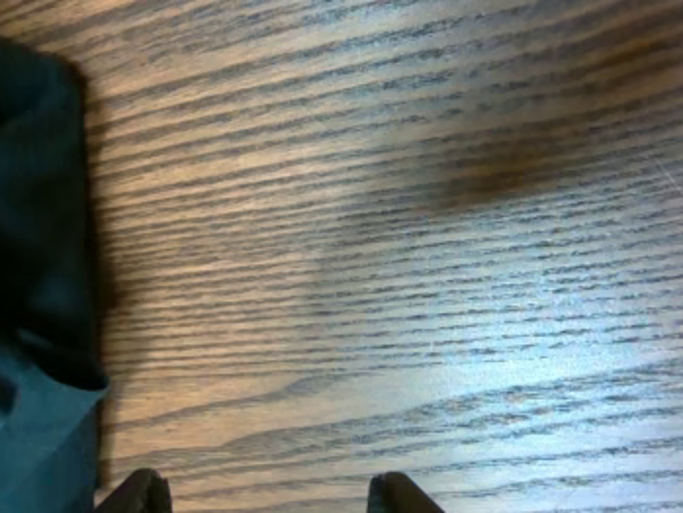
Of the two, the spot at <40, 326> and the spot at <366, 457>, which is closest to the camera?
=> the spot at <40, 326>
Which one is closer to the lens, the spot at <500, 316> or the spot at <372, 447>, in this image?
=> the spot at <500, 316>
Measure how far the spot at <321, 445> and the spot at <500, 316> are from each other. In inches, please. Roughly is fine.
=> 2 inches
